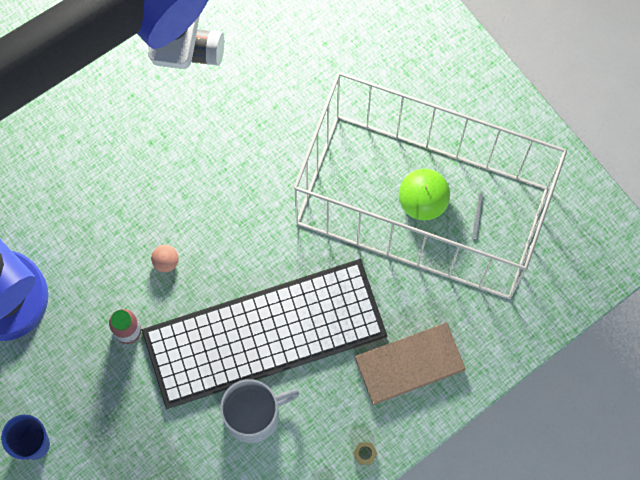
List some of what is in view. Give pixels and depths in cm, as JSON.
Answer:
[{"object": "cup", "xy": [25, 438], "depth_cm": 247.4}, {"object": "mug", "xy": [252, 410], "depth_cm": 248.4}]

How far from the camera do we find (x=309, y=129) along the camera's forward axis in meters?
2.598

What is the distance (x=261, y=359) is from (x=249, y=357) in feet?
0.062

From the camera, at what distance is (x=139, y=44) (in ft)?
8.637

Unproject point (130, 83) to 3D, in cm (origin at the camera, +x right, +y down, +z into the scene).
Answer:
(-30.6, -25.2, 261.6)

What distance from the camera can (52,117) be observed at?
260.3 cm

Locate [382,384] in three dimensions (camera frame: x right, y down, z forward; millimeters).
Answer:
(95, 221, 2476)

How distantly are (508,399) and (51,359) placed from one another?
1106mm

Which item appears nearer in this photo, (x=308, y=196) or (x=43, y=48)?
(x=43, y=48)

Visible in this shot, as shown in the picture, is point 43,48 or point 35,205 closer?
point 43,48

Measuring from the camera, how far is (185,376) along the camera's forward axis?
97.78 inches

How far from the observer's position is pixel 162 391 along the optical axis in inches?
97.68

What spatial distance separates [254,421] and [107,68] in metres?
0.622

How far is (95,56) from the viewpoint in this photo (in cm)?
196.0

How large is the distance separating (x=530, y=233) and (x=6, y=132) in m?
0.849

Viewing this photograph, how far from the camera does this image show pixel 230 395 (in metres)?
2.455

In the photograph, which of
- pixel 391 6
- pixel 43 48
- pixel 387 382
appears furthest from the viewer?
pixel 391 6

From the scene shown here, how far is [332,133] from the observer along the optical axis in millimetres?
2591
